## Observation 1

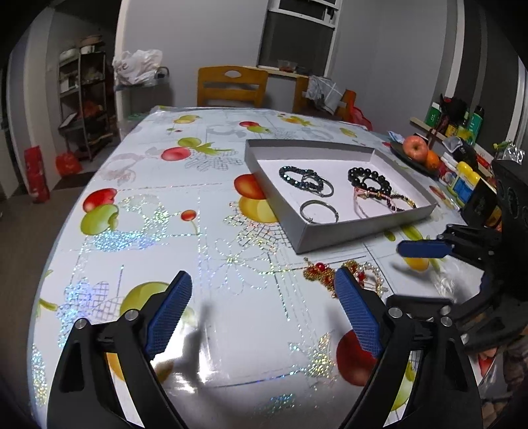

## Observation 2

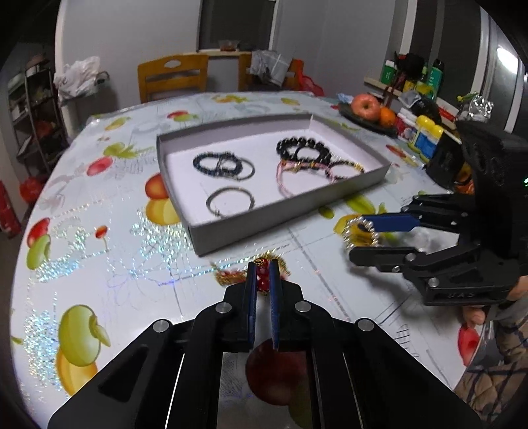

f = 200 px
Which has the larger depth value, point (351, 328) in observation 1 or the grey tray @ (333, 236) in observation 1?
grey tray @ (333, 236) in observation 1

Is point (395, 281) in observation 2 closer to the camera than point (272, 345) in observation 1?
No.

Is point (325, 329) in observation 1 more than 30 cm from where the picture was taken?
No.

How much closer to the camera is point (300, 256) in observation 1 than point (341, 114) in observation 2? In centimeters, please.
36

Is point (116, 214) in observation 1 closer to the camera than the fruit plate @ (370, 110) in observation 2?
Yes.

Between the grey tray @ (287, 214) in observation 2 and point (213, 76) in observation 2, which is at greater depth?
point (213, 76) in observation 2

